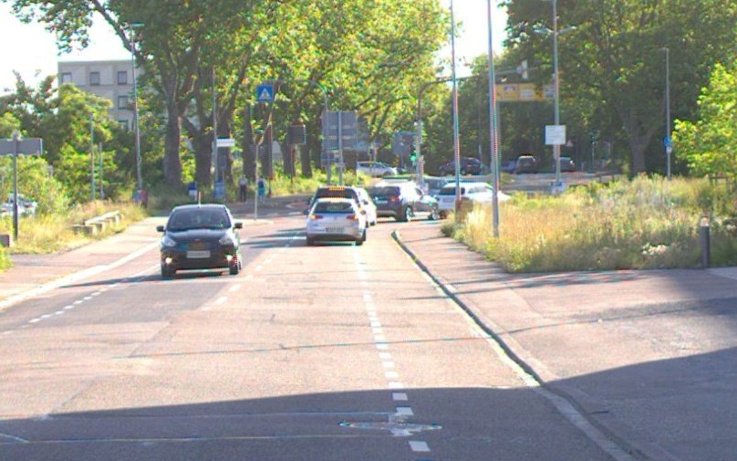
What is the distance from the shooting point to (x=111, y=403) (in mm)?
26572

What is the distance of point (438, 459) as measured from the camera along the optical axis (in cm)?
2060

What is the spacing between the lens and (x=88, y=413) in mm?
25256

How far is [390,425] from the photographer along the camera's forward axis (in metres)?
24.3

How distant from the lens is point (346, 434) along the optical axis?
74.9ft

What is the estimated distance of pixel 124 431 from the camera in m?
22.6

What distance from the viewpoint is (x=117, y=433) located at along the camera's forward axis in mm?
22445
